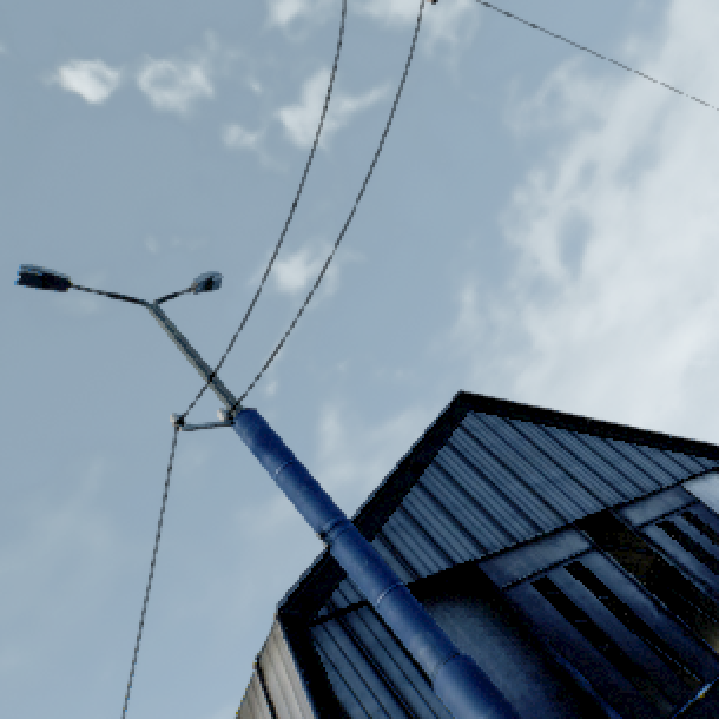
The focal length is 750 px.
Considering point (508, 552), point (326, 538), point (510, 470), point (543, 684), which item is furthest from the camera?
point (510, 470)

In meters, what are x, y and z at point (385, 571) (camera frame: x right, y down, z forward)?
(0.21, 1.43, 5.30)

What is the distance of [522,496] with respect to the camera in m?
23.0

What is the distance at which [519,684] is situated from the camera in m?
17.3

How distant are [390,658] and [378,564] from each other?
38.6 ft

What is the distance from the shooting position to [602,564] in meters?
21.0

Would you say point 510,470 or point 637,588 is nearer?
point 637,588

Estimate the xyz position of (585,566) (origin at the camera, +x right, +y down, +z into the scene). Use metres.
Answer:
(6.30, 5.66, 20.69)

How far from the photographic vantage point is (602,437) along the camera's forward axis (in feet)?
93.4

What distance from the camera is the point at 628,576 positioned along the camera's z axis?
20937 mm

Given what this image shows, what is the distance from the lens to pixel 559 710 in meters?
17.0

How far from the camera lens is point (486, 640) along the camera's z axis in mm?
18120

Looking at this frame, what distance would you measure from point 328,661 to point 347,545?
11.1m

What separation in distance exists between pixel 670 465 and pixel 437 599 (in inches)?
550

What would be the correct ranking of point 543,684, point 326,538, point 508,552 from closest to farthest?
point 326,538, point 543,684, point 508,552

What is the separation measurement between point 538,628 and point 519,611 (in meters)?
0.56

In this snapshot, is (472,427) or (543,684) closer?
(543,684)

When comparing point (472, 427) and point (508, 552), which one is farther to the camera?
point (472, 427)

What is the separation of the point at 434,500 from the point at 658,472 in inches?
428

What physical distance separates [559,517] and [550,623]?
4.90m

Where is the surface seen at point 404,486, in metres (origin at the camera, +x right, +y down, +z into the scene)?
(1.38, 3.52, 21.49)

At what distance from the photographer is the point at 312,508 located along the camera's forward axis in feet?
18.8

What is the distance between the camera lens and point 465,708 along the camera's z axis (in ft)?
15.1
